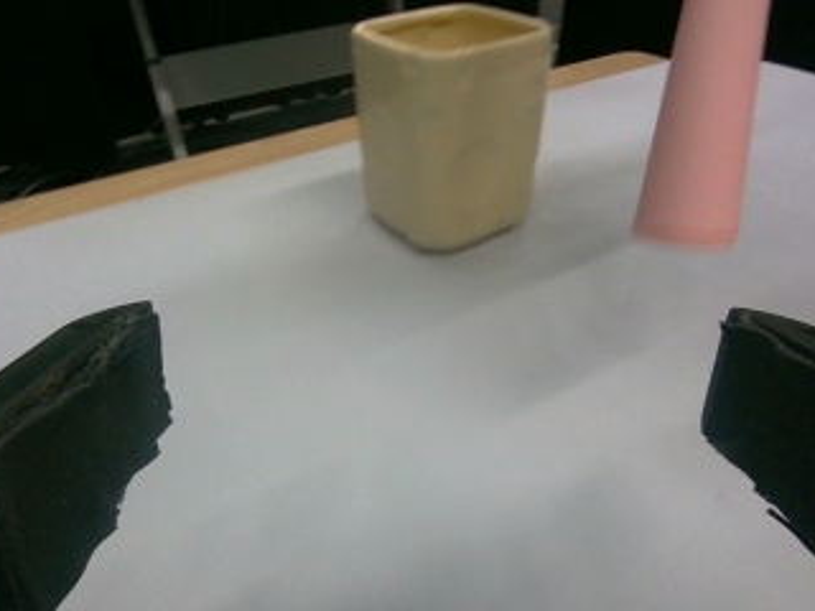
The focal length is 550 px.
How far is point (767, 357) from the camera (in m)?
0.08
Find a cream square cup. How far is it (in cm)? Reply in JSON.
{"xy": [452, 123], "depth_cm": 26.0}
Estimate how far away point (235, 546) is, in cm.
18.7
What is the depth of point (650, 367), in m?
0.24
